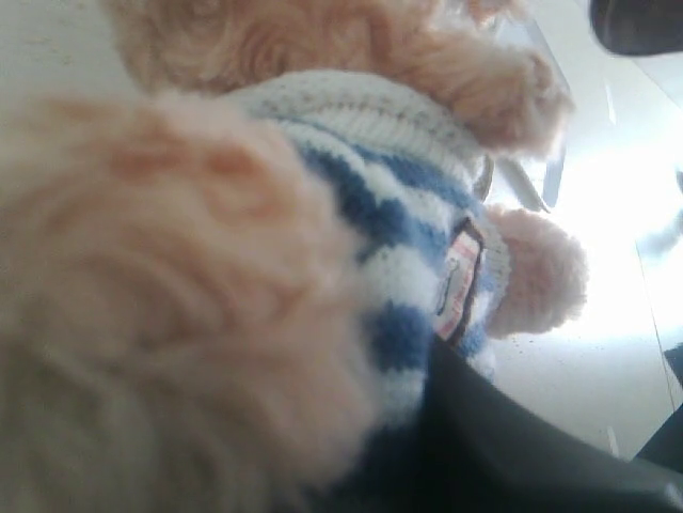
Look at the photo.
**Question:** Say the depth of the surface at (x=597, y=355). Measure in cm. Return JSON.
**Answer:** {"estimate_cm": 63.0}

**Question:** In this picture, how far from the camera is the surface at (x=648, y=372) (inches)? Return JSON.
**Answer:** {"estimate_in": 29.7}

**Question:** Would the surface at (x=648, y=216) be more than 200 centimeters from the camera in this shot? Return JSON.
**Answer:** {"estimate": false}

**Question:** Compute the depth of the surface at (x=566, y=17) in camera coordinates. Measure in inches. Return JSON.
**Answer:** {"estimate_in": 35.3}

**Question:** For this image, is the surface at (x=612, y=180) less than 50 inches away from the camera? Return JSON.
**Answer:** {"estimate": true}

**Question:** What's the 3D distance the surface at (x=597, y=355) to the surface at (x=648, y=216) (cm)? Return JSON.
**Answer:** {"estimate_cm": 46.6}

